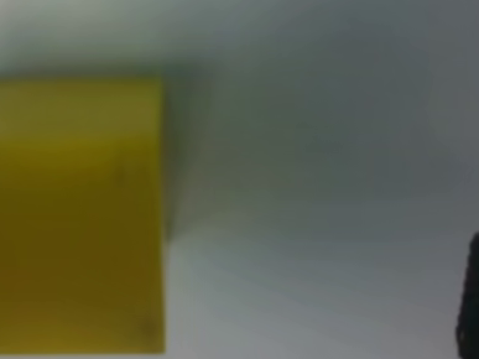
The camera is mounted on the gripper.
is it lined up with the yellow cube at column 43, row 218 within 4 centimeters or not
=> Yep
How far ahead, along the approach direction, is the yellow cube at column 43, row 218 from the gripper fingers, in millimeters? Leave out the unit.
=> 6
